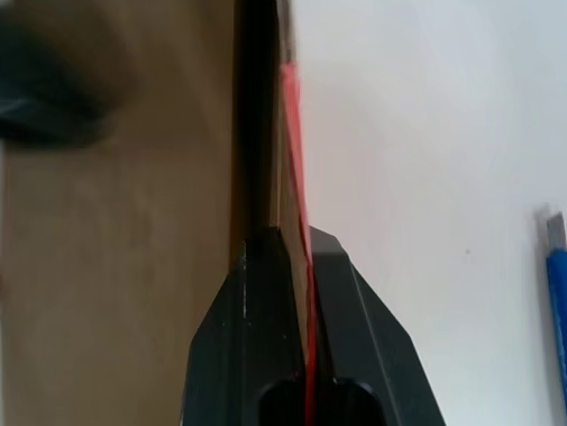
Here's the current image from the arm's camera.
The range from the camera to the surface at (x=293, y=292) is 70 millimetres.
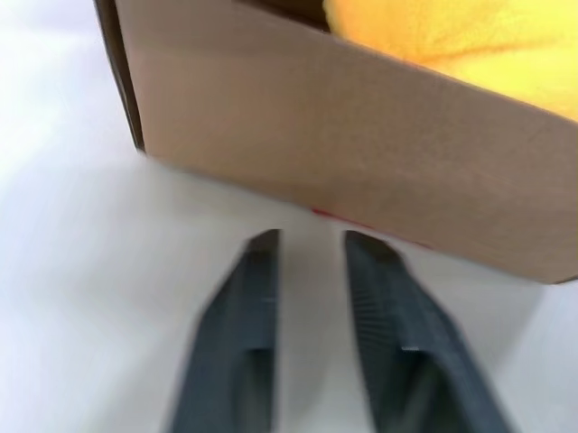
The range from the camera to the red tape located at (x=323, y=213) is 108 millimetres.
